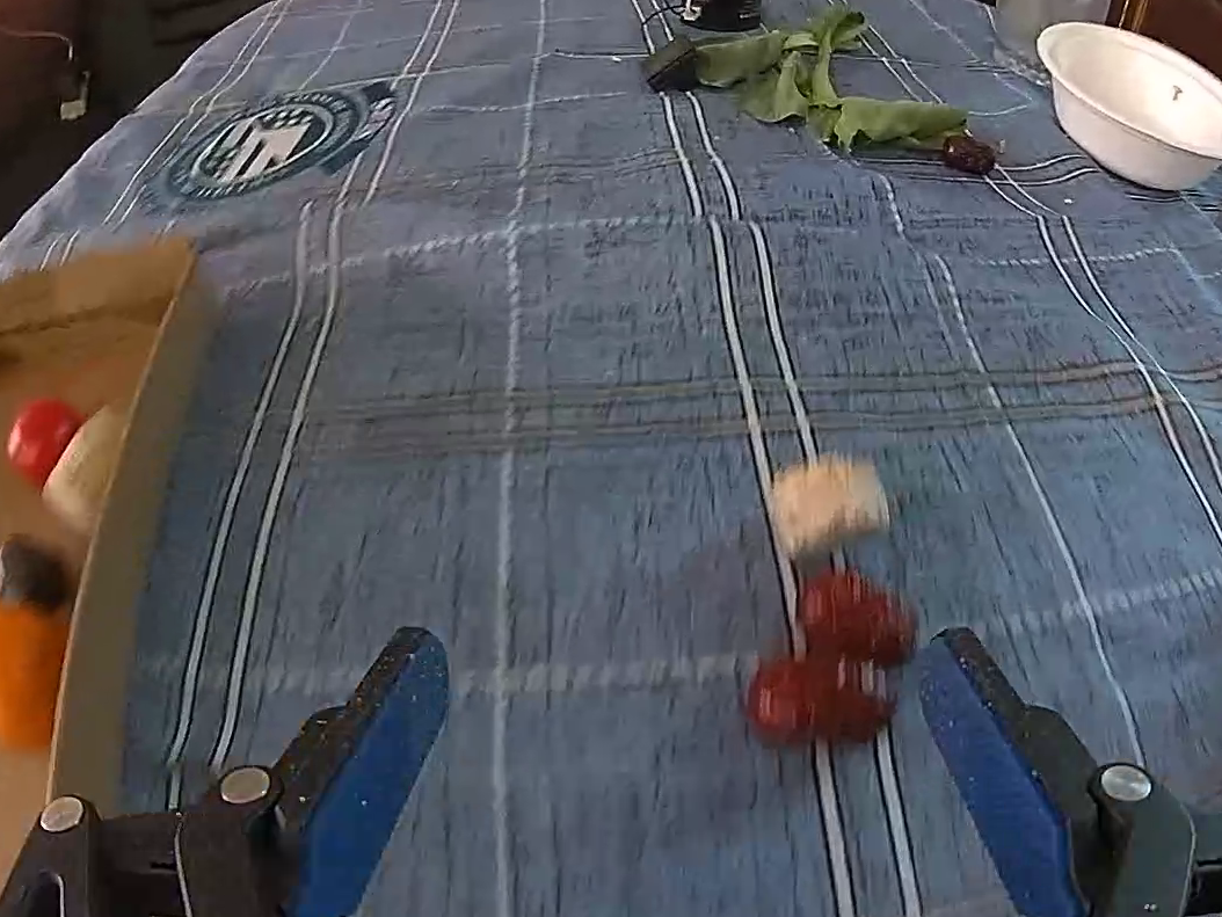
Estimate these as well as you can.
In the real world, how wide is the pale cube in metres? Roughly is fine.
0.03m.

